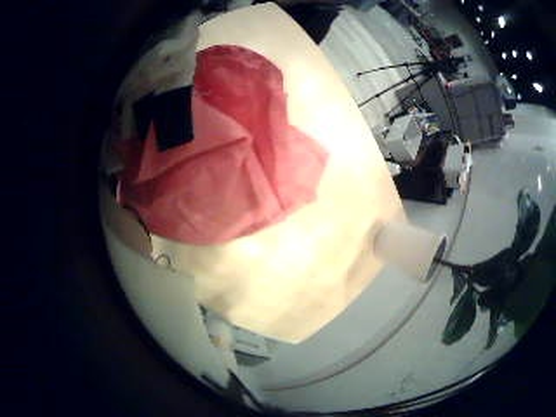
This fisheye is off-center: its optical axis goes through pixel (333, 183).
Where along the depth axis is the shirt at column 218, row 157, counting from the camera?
Approximately 152 mm.
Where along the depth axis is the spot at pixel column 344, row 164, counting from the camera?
Approximately 359 mm.
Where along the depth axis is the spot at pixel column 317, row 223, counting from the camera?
Approximately 327 mm.
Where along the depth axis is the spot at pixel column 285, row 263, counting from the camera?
Approximately 290 mm.
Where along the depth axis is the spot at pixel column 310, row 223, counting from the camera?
Approximately 318 mm.
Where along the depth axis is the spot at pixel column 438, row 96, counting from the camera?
Approximately 1138 mm.
